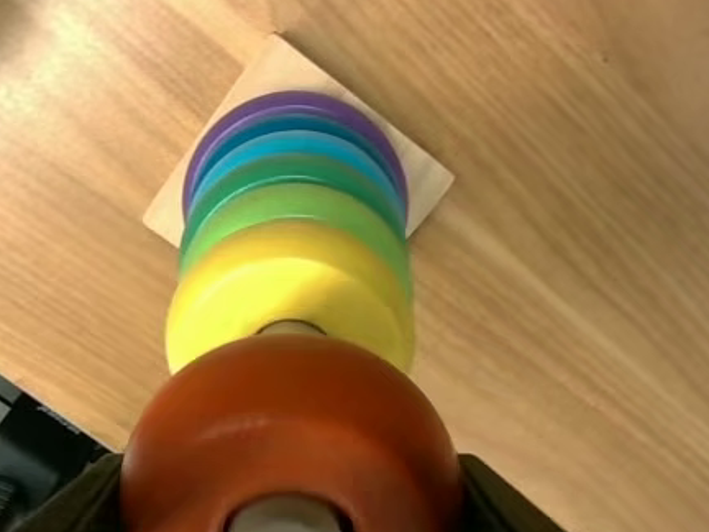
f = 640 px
which of the point at (383, 462) and the point at (130, 383) does the camera see from farther away
Answer: Farther: the point at (130, 383)
What's the camera's distance to the point at (337, 56)?
Answer: I'd estimate 9.2 inches.
What's the depth of the point at (114, 104) in this frame?
Answer: 9.2 inches from the camera.
Less than 7.5 inches from the camera: is that where the point at (576, 217) is? Yes or no?
Answer: no
